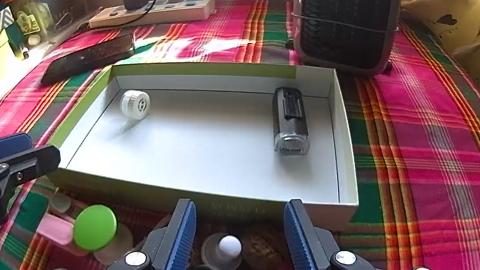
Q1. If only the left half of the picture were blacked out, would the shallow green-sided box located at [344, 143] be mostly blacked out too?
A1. no

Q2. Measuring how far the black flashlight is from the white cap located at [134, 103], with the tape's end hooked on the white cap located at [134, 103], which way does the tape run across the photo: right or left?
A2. right

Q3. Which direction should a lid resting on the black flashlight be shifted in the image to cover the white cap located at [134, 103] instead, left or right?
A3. left

